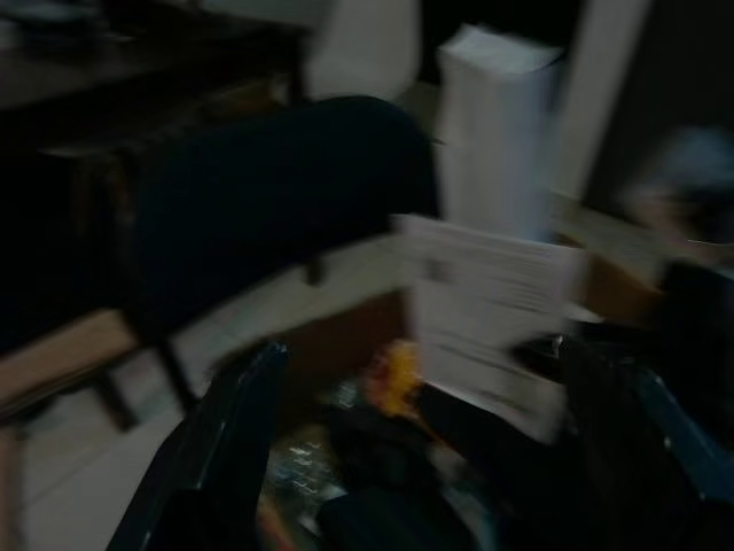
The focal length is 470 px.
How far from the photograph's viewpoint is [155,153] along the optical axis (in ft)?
1.598

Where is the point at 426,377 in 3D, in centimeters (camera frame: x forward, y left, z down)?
(37.1, -4.2, 7.9)

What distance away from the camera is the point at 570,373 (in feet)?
0.338

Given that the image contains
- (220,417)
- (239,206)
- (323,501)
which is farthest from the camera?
(239,206)

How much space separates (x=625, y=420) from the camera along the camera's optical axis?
81mm

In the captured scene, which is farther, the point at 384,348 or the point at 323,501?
the point at 384,348

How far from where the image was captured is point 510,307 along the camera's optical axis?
0.944 ft

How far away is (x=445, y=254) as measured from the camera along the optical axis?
0.300 m

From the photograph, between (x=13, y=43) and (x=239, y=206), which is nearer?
(x=239, y=206)

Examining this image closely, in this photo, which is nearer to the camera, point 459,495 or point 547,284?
point 547,284

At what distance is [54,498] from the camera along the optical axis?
3.013ft

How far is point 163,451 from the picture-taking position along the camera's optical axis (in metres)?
0.072

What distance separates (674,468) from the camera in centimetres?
6.8

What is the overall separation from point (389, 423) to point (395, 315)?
5.46 inches

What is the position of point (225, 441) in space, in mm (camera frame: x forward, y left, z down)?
(72, 23, 25)

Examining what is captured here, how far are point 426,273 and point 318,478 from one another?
0.277 metres

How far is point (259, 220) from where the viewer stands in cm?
54.7

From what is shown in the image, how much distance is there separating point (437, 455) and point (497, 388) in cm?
15.6

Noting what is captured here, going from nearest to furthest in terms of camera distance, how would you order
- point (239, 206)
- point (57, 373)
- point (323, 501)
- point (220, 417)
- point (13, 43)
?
point (220, 417), point (57, 373), point (323, 501), point (239, 206), point (13, 43)

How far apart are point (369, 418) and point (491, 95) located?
0.331 meters

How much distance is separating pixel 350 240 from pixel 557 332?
1.256 ft

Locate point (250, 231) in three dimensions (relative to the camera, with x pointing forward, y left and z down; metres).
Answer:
(0.543, 0.142, -0.054)

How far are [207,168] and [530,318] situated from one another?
1.252ft
